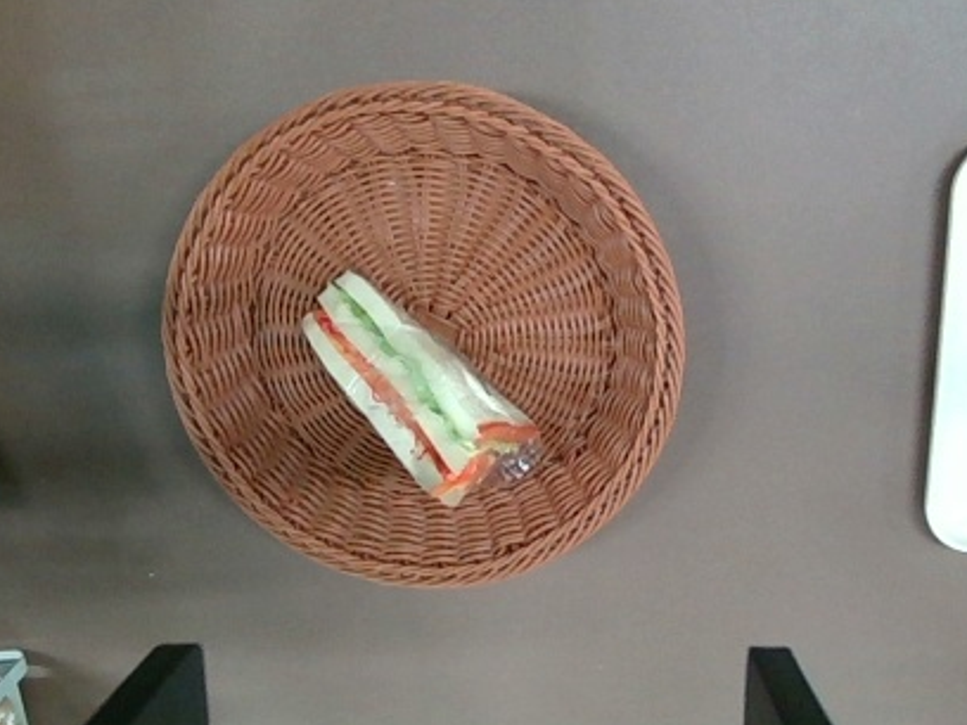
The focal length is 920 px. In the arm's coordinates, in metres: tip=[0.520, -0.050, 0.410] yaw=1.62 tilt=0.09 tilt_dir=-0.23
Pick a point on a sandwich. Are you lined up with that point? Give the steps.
Sandwich: pixel (415, 392)
Spot straight below the gripper: (543, 288)
Gap right in the image ~ -0.065 m
Gap up in the image ~ -0.041 m
Image right, in the arm's axes = (cos(yaw), sin(yaw)) = (cos(1.62), sin(1.62)) = (-0.049, 0.999)
Image up, in the arm's axes = (-sin(yaw), cos(yaw)) = (-0.999, -0.049)
Move = gap right * image right + gap up * image up = -0.065 * (-0.049, 0.999) + (-0.041) * (-0.999, -0.049) = (0.044, -0.063) m
New position = tip + move = (0.520, -0.050) + (0.044, -0.063) = (0.564, -0.113) m
Length of the move = sqrt(0.044**2 + (-0.063)**2) = 0.077 m
Lined up (within 0.02 m)? 0.077 >= 0.02, so no
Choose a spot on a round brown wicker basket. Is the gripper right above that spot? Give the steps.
Round brown wicker basket: pixel (261, 259)
Spot straight below the gripper: (543, 288)
Gap right in the image ~ -0.166 m
Gap up in the image ~ 0.018 m
Image right, in the arm's axes = (cos(yaw), sin(yaw)) = (cos(1.62), sin(1.62)) = (-0.049, 0.999)
Image up, in the arm's axes = (-sin(yaw), cos(yaw)) = (-0.999, -0.049)
Move = gap right * image right + gap up * image up = -0.166 * (-0.049, 0.999) + 0.018 * (-0.999, -0.049) = (-0.010, -0.167) m
New position = tip + move = (0.520, -0.050) + (-0.010, -0.167) = (0.510, -0.217) m
Length of the move = sqrt((-0.010)**2 + (-0.167)**2) = 0.167 m
Lined up (within 0.02 m)? 0.167 >= 0.02, so no
